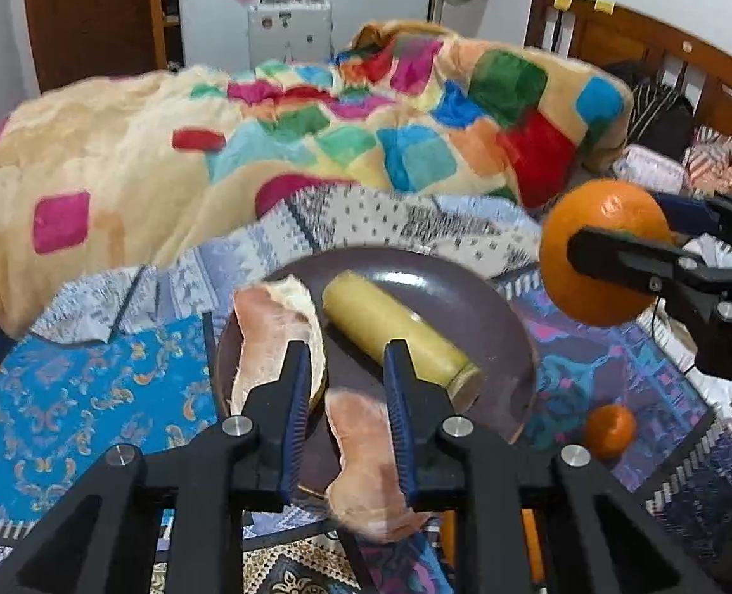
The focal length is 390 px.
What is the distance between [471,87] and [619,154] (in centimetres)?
34.1

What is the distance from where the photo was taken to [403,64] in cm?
78.5

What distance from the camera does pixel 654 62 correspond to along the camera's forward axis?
0.850 meters

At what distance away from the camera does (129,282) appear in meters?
0.347

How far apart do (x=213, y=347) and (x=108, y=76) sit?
8.151ft

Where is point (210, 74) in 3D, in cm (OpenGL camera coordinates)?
(-36.0, 50.8, -74.1)

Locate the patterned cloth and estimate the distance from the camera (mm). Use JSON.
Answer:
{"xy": [63, 403], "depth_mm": 196}

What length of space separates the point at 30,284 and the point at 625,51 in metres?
1.678

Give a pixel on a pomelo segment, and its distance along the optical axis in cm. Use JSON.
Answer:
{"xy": [363, 468], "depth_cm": 15.4}

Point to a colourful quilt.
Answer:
(284, 149)

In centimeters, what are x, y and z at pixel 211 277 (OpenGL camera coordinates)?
(-15.6, 1.8, -37.3)

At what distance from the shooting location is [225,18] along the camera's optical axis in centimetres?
140.0

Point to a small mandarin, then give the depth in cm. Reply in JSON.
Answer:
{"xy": [608, 429], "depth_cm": 18.7}

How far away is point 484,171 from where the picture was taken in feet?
1.754

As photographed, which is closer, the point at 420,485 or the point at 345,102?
the point at 420,485

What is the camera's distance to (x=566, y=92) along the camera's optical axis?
20.41 inches

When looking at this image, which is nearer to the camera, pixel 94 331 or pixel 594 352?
pixel 594 352

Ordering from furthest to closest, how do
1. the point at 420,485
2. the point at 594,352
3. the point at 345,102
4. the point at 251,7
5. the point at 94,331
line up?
1. the point at 251,7
2. the point at 345,102
3. the point at 94,331
4. the point at 594,352
5. the point at 420,485

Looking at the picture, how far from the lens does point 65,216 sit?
37.0 centimetres

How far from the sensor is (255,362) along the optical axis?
209mm

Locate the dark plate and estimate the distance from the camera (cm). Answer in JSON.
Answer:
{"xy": [500, 326], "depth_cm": 25.0}

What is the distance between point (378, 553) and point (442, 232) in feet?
0.938
